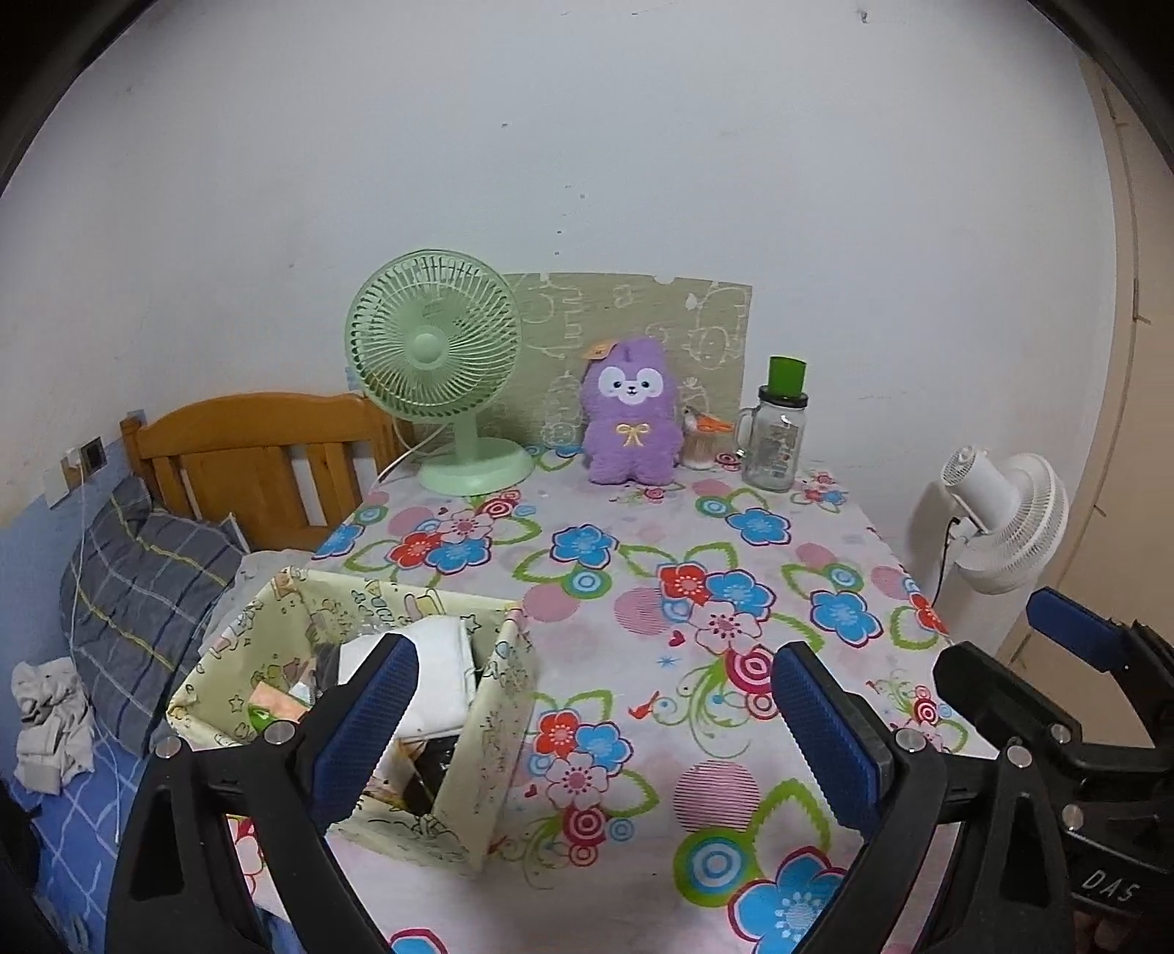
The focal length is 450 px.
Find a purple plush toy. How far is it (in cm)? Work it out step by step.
Position in the image: (629, 411)
Endpoints: (584, 414), (675, 410)
Apparent size = √((675 - 584)² + (414 - 410)²) = 91 px
Physical size ≈ 12.9 cm
Distance = focal length · physical size / apparent size = 450 · 12.9 / 91 = 63.8 cm
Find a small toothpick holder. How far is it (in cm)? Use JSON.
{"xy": [700, 444], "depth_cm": 65.5}
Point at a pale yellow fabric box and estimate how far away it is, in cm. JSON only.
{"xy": [483, 705], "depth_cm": 20.6}
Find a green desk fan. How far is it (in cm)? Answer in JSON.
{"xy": [433, 353], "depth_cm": 45.8}
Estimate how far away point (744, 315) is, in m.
0.635
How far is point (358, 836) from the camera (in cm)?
18.0
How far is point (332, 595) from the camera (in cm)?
28.7
